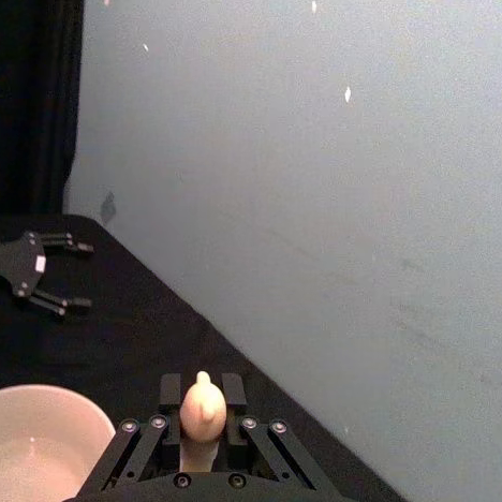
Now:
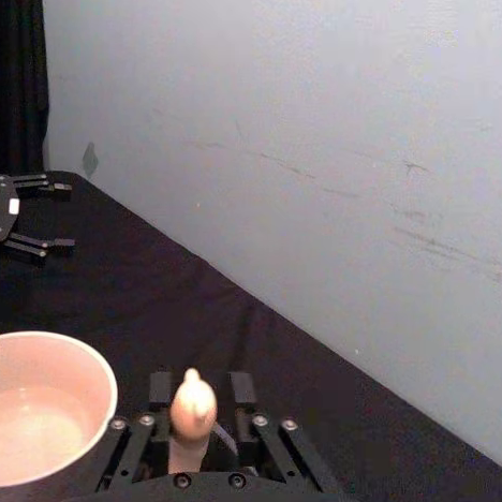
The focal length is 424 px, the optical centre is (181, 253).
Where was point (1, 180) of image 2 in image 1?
[31, 237]
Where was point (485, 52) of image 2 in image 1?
[475, 176]
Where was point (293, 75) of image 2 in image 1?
[305, 166]
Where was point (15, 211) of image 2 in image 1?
[41, 269]
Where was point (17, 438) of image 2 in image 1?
[20, 488]
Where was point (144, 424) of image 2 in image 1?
on the gripper
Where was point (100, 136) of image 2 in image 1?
[121, 189]
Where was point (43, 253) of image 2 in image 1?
[62, 311]
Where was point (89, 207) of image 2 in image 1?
[103, 256]
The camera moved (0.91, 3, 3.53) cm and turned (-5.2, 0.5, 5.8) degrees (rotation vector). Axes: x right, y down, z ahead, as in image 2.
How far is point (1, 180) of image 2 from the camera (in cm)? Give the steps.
Match in image 1: (31, 237)
Lens distortion: small
With the camera's turn undone = (31, 237) rotated by (5.2, -0.5, -5.8) degrees = (23, 214)
Parallax in y = 214 - 180 = 34 px
Pixels from centre = 214 - 253 = -39 px
Depth = (focal length × move down - pixels from centre × move ahead) / parallax = (424 × 3 - (-39) × 3.53) / 34 = (1272 - (-137.67)) / 34 = 1409.67 / 34 = 41.5 cm
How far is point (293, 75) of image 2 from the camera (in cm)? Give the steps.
Match in image 1: (305, 166)
Lens distortion: small
With the camera's turn undone = (305, 166) rotated by (5.2, -0.5, -5.8) degrees = (292, 113)
Parallax in y = 113 - 75 = 38 px
Pixels from centre = 113 - 253 = -140 px
Depth = (focal length × move down - pixels from centre × move ahead) / parallax = (424 × 3 - (-140) × 3.53) / 38 = (1272 - (-494.2)) / 38 = 1766.2 / 38 = 46.5 cm
